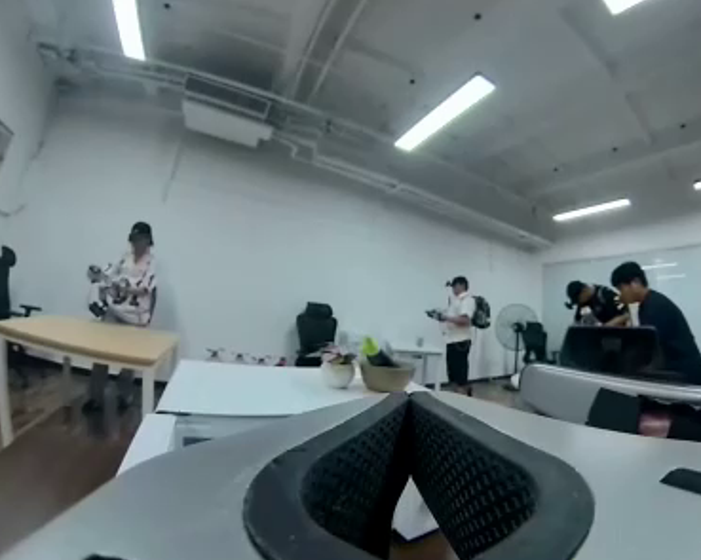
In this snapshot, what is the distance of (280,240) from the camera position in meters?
3.555

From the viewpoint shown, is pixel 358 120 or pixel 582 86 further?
pixel 358 120

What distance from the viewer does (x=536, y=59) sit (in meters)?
2.029

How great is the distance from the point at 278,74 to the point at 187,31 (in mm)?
1083

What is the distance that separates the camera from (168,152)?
3069 mm

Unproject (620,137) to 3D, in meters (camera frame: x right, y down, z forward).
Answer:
(3.723, -1.973, 2.647)

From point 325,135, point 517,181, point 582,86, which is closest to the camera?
point 582,86

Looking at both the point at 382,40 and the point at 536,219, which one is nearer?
the point at 382,40

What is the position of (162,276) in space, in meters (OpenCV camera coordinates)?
(-2.131, -0.013, 3.055)

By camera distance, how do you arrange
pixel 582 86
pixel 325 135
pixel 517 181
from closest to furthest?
pixel 582 86 → pixel 325 135 → pixel 517 181

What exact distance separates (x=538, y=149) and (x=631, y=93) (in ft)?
5.231

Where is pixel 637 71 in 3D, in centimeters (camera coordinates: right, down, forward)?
(293.6, -218.6, 162.1)

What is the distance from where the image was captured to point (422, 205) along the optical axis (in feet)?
13.926

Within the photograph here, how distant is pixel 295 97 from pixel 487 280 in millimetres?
4208

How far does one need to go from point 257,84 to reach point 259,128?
2.347ft

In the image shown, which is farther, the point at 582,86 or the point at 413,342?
the point at 413,342

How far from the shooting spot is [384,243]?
13.303 ft

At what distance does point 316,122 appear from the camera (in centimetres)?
316.9

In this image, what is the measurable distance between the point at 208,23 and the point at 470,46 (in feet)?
8.538

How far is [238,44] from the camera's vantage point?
237.7cm

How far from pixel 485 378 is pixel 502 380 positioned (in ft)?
0.953

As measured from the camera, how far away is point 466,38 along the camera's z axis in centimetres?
204.8

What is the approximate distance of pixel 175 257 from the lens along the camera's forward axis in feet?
10.218
